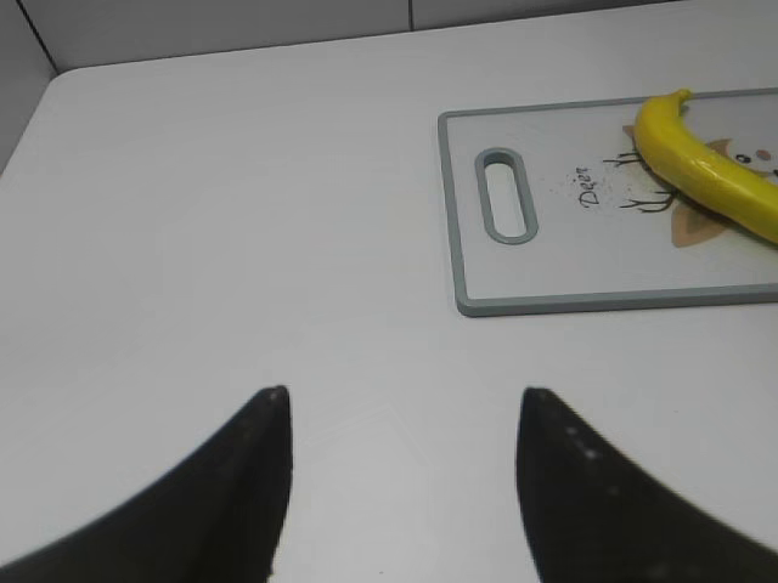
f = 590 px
Quick one: lateral offset from the jaws to the banana (millimetres)? Use signs: + is right.
=> 232
What's the approach distance from the fingertips to the banana (millimetres)?
=> 323
